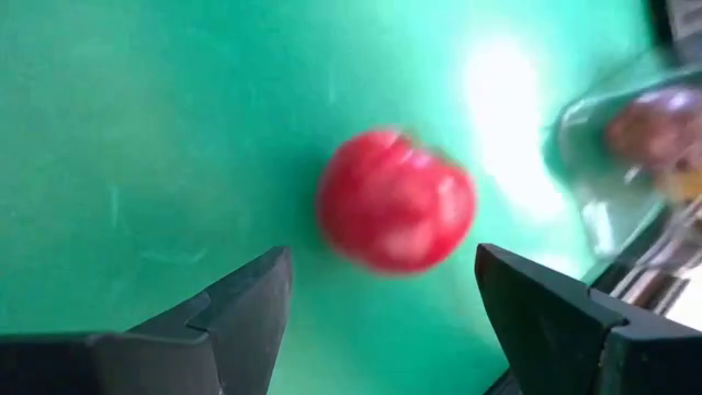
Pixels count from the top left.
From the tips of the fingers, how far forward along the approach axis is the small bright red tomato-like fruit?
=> Something like 3 cm.
